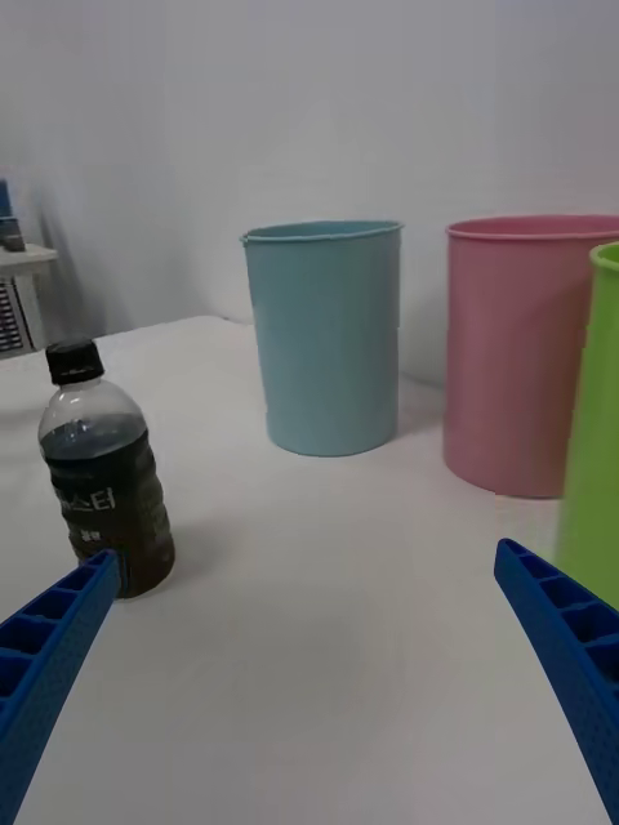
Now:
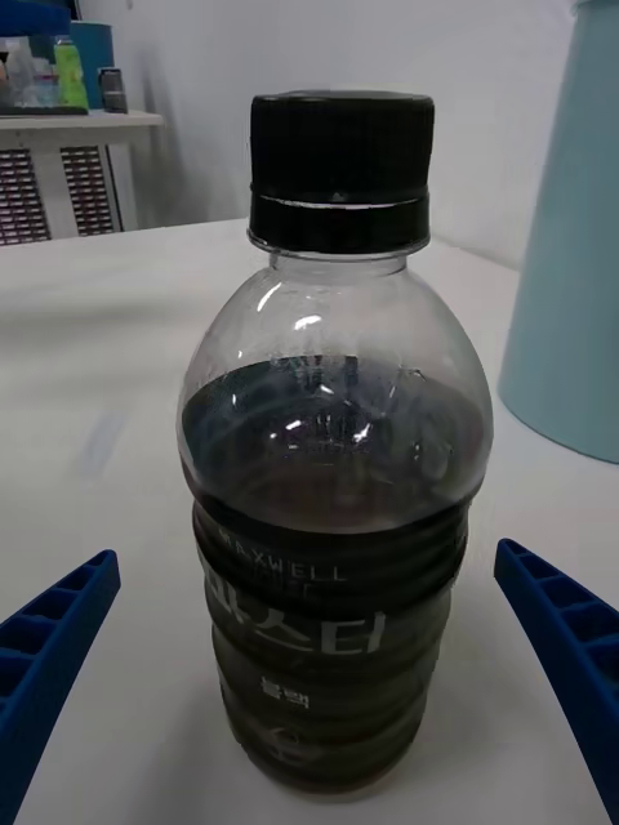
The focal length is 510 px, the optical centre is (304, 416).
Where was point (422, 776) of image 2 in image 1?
[168, 584]
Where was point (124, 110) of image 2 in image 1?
[22, 249]
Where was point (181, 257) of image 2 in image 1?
hidden
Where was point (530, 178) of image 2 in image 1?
hidden
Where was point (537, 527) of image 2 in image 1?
[258, 490]
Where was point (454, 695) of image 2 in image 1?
[192, 557]
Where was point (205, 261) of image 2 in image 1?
hidden
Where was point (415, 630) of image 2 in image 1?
[129, 496]
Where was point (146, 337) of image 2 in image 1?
hidden
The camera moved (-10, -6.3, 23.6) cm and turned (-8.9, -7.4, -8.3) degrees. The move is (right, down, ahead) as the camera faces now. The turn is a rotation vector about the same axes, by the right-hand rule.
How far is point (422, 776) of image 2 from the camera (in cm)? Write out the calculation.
Match in image 1: (168, 584)
Lens distortion: too large to triangulate
Depth by eye ≈ 15.9 cm
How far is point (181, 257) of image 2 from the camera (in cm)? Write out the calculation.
Match in image 1: hidden, so can't triangulate
Depth by eye ≈ 64.0 cm
